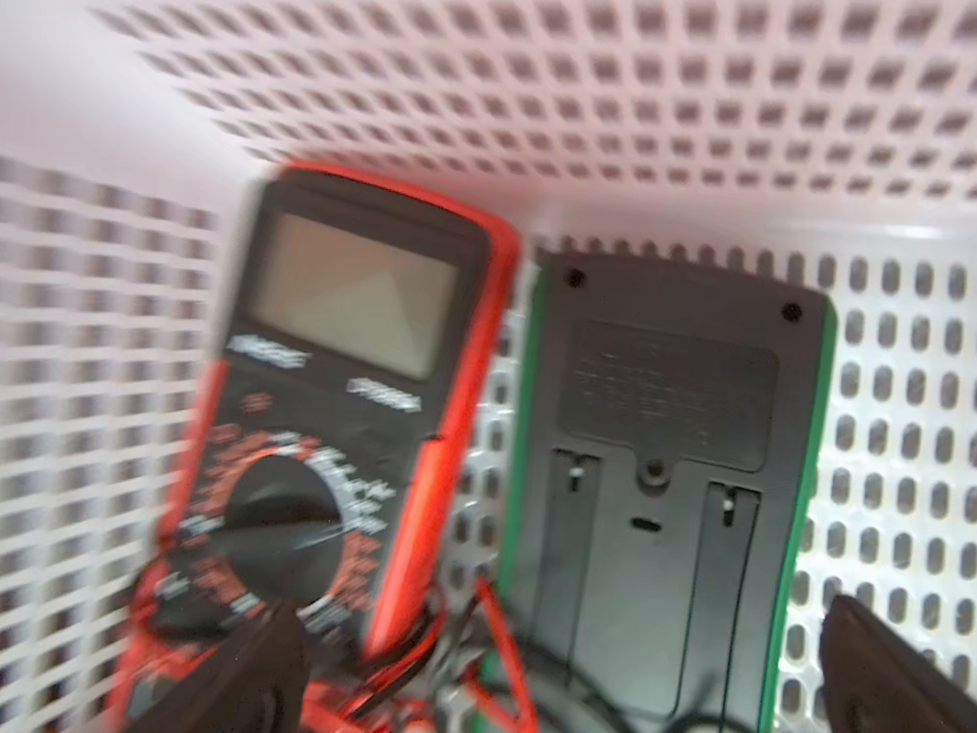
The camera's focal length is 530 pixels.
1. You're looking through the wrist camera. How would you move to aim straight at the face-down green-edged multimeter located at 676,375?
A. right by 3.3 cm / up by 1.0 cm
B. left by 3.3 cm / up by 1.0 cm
A
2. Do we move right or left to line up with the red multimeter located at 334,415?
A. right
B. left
B
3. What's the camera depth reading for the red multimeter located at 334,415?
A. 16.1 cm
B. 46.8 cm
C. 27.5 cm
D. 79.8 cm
A
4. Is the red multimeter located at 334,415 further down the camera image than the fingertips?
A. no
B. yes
A
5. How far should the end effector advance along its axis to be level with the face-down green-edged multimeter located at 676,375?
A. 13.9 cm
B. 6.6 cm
B
